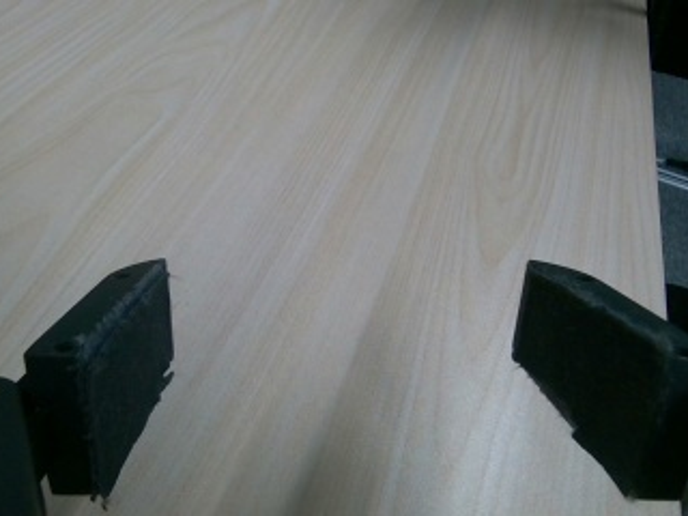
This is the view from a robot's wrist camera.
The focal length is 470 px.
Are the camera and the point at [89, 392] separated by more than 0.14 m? No
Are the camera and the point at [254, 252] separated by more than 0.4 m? No
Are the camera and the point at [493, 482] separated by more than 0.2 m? No
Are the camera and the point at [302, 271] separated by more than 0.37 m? No
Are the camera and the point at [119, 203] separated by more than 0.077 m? Yes
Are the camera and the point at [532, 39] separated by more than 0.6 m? No
